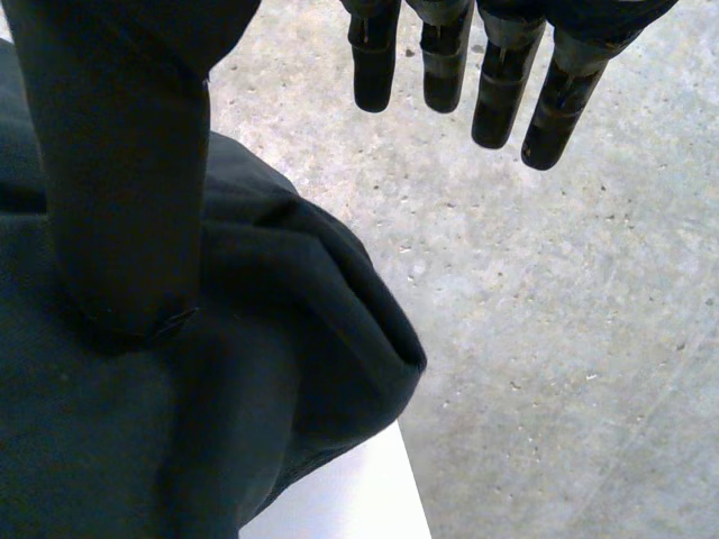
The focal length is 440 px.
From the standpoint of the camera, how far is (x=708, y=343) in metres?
0.619

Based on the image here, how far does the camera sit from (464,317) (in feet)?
1.867

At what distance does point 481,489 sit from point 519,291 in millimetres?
332

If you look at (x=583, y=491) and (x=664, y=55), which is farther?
(x=583, y=491)

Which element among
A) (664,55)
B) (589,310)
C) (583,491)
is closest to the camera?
(664,55)

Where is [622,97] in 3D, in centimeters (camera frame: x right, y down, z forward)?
(30.2, -19.1, 49.5)

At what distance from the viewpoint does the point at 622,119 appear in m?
0.504

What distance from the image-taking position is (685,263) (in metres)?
0.573

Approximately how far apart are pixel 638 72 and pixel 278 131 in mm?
405

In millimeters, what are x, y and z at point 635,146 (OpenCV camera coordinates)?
(328, -140, 515)

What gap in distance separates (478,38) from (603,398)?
0.520 meters

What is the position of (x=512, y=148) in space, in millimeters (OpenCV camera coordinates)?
(179, -134, 503)

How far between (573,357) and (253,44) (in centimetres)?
55.9

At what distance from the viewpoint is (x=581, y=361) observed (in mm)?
611

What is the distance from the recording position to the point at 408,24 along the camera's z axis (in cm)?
45.1

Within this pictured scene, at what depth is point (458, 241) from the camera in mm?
534

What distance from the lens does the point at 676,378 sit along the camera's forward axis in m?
0.637

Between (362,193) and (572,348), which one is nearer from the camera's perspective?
(362,193)

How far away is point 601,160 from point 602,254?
0.393ft

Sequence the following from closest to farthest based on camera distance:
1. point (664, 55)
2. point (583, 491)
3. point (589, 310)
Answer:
point (664, 55) < point (589, 310) < point (583, 491)

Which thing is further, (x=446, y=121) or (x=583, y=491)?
(x=583, y=491)

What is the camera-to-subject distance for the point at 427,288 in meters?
0.550

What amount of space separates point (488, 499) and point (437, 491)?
0.294 feet
